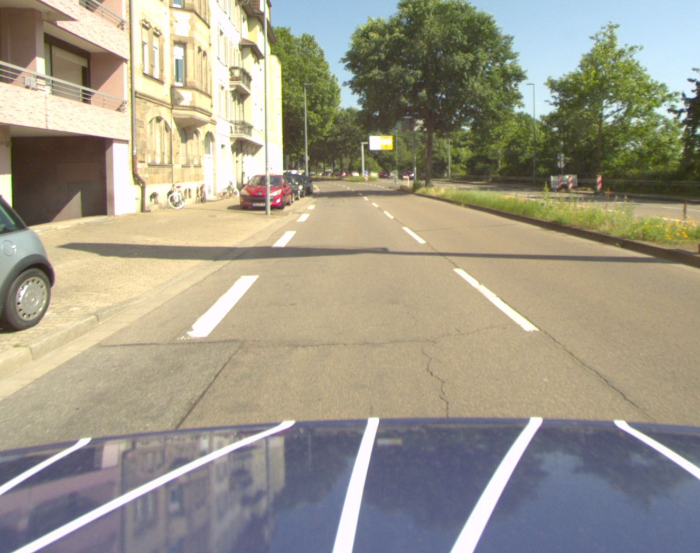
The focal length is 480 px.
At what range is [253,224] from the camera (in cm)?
1655

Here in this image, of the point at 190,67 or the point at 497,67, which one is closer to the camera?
the point at 190,67

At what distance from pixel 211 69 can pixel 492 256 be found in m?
22.5

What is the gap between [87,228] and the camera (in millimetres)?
14120

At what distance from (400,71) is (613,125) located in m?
18.8

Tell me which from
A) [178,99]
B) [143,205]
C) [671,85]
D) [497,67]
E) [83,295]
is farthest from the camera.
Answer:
[671,85]

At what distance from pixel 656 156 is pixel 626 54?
31.0ft

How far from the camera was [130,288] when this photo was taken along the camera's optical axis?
25.6 ft

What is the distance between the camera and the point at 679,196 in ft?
77.5

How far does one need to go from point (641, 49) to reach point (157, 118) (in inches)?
1411

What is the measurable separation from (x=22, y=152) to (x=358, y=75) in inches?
732

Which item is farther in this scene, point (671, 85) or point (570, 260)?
point (671, 85)

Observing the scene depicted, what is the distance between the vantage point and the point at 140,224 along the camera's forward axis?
15359mm

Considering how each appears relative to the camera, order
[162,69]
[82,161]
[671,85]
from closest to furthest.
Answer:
[82,161], [162,69], [671,85]

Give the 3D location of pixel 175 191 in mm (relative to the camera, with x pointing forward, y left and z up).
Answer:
(20902, 7512, 3707)

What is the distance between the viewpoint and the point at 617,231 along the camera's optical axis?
9569mm

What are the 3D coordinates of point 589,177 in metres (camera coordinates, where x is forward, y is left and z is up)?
(36.46, -19.02, 7.68)

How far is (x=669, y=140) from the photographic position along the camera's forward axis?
2974 cm

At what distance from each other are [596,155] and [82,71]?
122 feet

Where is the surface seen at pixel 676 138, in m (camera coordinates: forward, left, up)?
(32.63, -23.83, 9.85)

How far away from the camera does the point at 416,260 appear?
9.10m

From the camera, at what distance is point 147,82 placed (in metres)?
17.6

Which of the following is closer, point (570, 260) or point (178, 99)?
point (570, 260)
